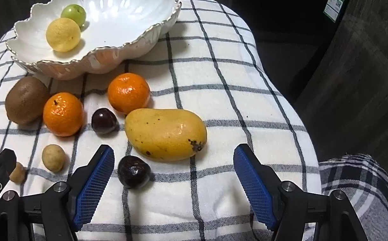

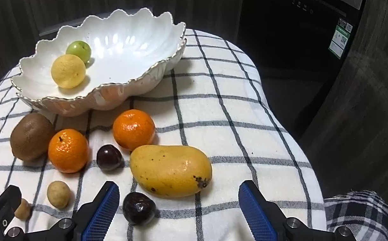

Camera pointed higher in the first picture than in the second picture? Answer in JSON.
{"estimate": "no"}
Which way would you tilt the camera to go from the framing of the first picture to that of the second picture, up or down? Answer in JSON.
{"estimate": "up"}
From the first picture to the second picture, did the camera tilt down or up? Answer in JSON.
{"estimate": "up"}
